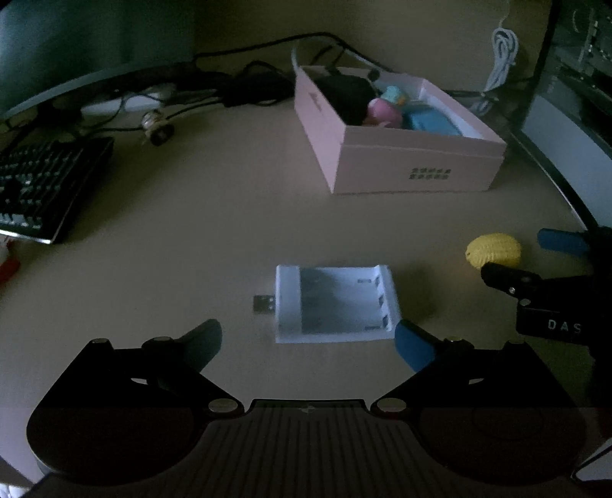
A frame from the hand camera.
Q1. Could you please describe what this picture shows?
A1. A robot gripper is held over a dimly lit desk with a white rectangular device in front of it, a pink box of colourful items behind, a yellow object held by another gripper at the right, and a keyboard and monitor at the left.

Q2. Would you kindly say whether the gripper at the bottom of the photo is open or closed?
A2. It is open

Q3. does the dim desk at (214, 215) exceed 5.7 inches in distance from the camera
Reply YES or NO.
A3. YES

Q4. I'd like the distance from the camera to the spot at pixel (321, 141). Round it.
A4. ~10 inches

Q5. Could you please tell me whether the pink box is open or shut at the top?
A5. Open at the top

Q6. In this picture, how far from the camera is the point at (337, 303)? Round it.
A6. ~7 inches

